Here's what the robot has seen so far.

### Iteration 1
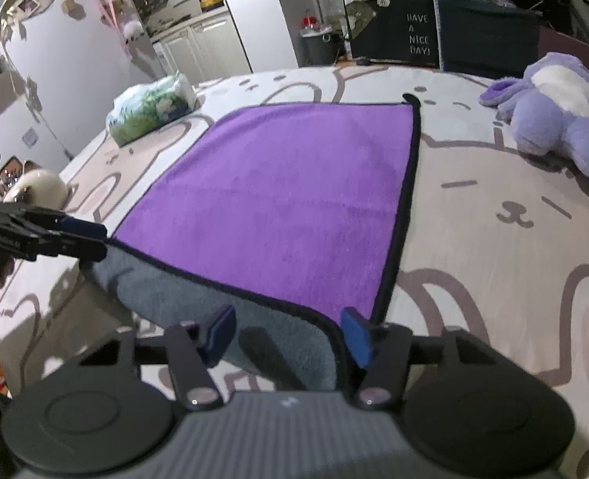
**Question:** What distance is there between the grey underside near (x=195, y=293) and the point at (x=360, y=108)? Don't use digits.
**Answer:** two hundred ninety-five millimetres

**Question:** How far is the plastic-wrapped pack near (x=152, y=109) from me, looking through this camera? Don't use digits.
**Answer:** four hundred fifty-nine millimetres

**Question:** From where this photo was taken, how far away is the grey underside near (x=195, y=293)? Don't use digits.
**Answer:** two hundred one millimetres

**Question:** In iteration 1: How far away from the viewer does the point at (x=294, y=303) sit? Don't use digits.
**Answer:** one hundred ninety-one millimetres


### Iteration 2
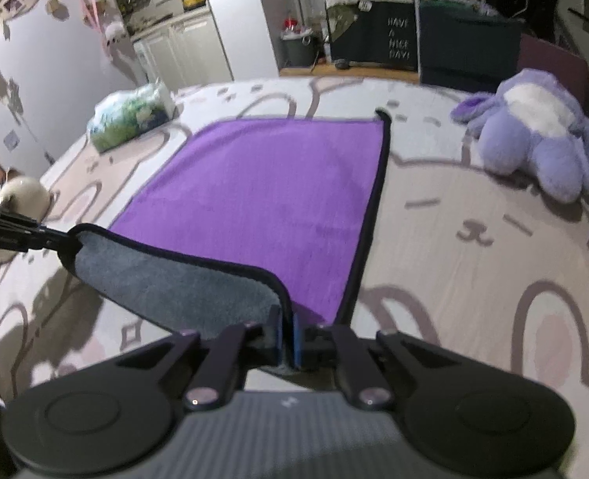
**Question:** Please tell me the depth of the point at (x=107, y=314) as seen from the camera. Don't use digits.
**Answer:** two hundred thirty-nine millimetres


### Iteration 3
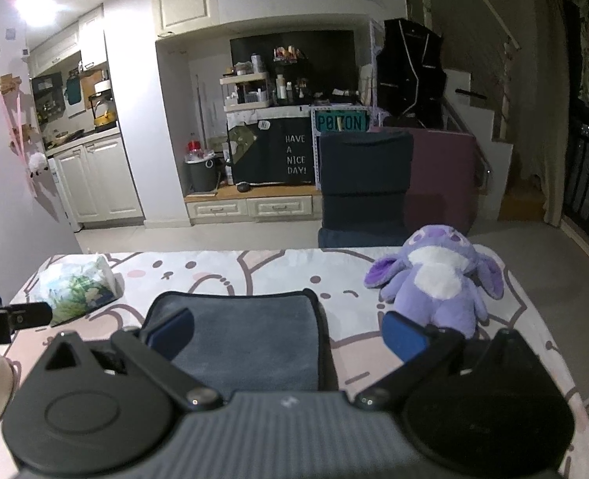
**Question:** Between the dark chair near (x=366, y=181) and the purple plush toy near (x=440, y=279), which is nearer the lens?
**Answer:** the purple plush toy

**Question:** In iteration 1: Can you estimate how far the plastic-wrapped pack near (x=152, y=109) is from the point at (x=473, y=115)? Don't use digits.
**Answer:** five hundred twenty-five millimetres

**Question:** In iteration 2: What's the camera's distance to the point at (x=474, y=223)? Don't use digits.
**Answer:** two hundred thirty-three millimetres

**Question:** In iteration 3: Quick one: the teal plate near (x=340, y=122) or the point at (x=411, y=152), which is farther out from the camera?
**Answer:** the teal plate near (x=340, y=122)

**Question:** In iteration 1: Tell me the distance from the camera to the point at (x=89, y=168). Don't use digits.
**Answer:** four hundred ninety-three millimetres

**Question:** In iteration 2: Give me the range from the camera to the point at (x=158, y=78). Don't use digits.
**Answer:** two thousand three hundred ninety millimetres

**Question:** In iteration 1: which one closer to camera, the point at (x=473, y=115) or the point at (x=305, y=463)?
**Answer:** the point at (x=305, y=463)

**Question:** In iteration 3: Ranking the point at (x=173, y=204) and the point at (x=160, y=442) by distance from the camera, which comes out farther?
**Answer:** the point at (x=173, y=204)

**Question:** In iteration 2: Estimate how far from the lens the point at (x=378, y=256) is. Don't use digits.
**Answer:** two hundred thirty-two millimetres

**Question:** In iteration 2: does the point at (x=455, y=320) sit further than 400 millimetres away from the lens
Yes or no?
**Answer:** no

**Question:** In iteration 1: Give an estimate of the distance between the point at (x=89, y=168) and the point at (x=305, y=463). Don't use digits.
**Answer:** six hundred fifty-seven millimetres

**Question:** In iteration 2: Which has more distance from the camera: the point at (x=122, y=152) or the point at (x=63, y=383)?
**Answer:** the point at (x=122, y=152)

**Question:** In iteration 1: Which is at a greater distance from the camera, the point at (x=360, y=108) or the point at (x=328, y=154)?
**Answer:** the point at (x=360, y=108)

